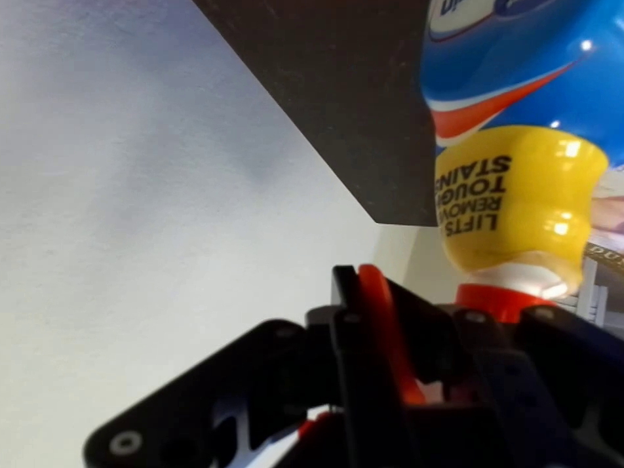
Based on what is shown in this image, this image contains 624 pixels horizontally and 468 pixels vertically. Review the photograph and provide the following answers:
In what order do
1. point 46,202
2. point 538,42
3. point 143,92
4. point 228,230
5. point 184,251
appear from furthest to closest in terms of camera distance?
point 228,230 > point 184,251 > point 143,92 > point 46,202 > point 538,42

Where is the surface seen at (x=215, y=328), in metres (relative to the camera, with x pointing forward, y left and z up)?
(0.796, 0.163, -0.159)

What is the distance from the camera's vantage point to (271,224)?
0.888 m

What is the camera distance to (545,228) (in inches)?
6.50

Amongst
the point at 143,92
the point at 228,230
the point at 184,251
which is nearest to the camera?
the point at 143,92

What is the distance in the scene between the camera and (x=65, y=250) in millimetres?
562

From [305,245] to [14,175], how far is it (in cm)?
57.7

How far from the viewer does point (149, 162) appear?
65.3cm

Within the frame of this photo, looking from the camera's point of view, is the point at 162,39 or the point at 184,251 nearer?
the point at 162,39

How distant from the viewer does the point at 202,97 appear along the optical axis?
71.7 centimetres

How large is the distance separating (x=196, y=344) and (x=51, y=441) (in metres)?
0.247

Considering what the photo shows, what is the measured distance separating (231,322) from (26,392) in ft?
1.148

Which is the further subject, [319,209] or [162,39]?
[319,209]

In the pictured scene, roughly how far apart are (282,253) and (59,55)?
517 mm

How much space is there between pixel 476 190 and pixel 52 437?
61.0cm

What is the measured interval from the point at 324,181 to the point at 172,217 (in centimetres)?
39.8

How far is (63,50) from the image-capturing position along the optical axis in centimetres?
54.1

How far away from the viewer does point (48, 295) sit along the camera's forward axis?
0.550 meters

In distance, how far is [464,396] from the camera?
0.098 meters

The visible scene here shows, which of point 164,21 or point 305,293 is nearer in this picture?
point 164,21

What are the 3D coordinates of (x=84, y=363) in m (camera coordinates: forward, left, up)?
(0.599, 0.293, -0.167)

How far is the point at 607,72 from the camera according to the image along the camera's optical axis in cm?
15.8

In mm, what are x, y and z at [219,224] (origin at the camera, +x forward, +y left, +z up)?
(776, 152, 15)
